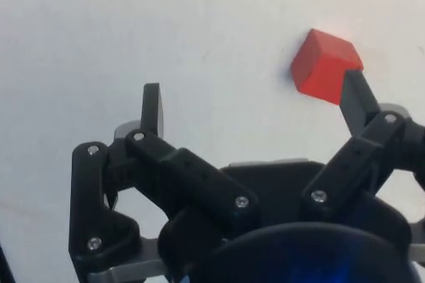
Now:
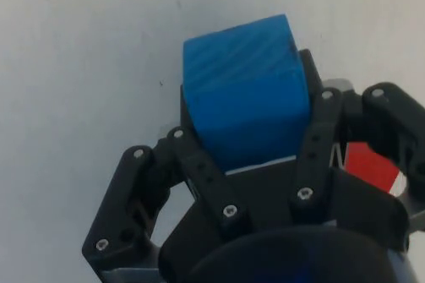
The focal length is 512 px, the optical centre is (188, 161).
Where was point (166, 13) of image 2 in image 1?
out of view
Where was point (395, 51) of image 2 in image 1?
out of view
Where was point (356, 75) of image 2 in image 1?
[336, 5]
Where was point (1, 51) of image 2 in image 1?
out of view
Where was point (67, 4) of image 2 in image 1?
out of view
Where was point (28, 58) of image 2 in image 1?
out of view
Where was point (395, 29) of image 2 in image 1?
out of view
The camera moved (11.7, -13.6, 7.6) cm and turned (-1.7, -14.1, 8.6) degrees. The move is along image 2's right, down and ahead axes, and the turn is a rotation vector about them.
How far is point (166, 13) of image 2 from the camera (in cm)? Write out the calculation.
Same point in image 1: out of view, so can't triangulate
Estimated depth ≈ 36.5 cm
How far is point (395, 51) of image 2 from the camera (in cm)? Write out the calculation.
Same point in image 1: out of view, so can't triangulate
Estimated depth ≈ 37.1 cm
